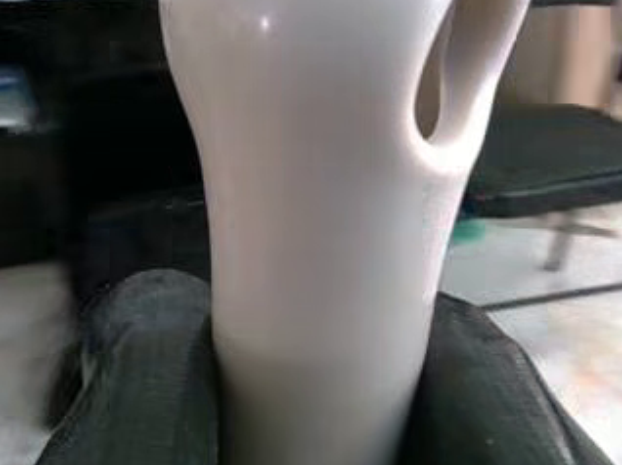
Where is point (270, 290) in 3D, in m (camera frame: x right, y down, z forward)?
(-0.003, 0.005, 0.067)

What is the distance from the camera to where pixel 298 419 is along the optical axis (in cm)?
7.1

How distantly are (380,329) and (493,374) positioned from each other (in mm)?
14

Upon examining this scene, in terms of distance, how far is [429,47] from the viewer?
6.1cm

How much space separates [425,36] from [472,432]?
0.110ft

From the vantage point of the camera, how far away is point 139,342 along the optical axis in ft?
0.249

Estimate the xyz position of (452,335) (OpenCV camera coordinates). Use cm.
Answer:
(1.4, 1.0, 8.1)

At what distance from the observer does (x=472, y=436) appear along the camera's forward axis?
0.227 feet

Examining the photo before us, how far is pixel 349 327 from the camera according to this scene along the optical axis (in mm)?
67

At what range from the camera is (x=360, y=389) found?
70 millimetres

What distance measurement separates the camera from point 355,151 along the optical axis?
6.1 centimetres

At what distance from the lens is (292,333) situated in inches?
2.65

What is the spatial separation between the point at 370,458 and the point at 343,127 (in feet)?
0.109

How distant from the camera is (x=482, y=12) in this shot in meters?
0.067

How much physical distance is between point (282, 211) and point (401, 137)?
11 mm

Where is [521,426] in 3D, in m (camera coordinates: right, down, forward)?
(0.018, 0.017, 0.069)
